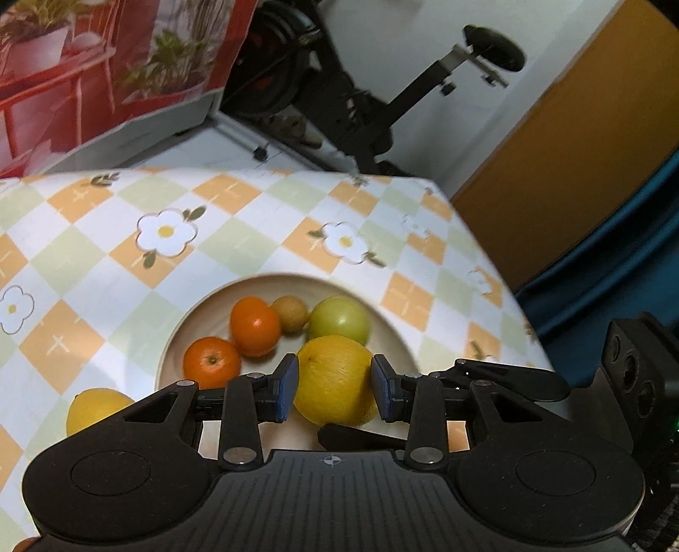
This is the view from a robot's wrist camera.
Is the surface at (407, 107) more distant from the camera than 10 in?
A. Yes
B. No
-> A.
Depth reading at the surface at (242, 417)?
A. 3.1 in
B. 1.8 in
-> A.
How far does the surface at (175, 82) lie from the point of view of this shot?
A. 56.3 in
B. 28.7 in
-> B.
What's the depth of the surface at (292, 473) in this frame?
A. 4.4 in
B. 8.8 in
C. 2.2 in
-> C.
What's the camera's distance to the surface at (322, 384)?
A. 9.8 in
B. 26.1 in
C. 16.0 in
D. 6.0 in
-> D.
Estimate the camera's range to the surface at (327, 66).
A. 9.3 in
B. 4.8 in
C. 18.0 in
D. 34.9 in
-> D.
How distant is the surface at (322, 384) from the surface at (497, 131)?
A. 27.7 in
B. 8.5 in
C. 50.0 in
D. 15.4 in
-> C.
